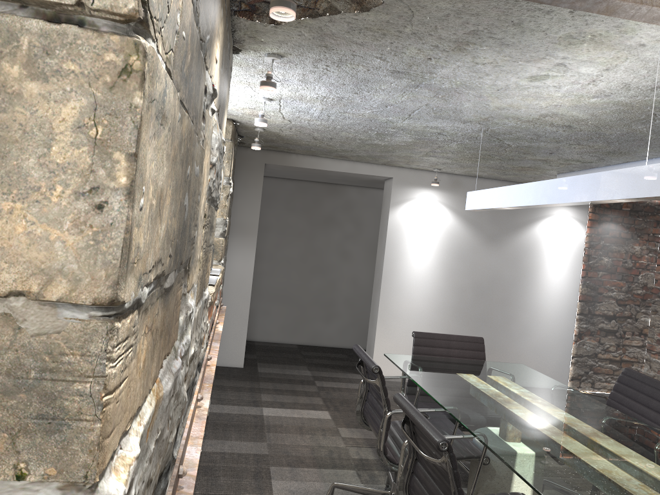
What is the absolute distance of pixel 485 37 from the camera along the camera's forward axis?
2.06 meters

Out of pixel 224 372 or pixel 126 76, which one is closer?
pixel 126 76

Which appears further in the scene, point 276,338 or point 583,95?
point 276,338

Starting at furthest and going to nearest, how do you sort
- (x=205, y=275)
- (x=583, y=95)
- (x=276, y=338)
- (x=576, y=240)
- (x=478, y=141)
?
(x=276, y=338) > (x=576, y=240) > (x=478, y=141) > (x=583, y=95) > (x=205, y=275)

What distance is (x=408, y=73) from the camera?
2586 mm

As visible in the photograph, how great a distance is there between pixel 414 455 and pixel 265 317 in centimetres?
502

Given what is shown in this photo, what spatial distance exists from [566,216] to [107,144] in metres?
6.17

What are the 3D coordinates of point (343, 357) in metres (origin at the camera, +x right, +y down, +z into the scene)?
(0.16, 1.27, 6.61)

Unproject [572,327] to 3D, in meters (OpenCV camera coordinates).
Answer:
(2.60, 0.86, 6.14)

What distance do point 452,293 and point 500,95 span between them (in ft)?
11.2

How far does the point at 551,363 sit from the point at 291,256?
10.4 ft

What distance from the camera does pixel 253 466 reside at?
3.32 m

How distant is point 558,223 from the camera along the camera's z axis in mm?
6067

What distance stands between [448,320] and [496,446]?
3.97 meters

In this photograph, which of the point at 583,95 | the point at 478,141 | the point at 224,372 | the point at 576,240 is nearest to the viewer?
the point at 583,95

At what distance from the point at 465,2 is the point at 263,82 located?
3.28 ft

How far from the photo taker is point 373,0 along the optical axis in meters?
1.88

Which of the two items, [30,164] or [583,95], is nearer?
[30,164]

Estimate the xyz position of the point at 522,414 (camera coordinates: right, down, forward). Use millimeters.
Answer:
(827, 716, 2456)

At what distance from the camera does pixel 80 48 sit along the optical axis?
1.78ft

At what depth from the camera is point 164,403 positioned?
101cm

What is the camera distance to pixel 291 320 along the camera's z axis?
23.1 ft

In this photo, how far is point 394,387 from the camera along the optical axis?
550cm
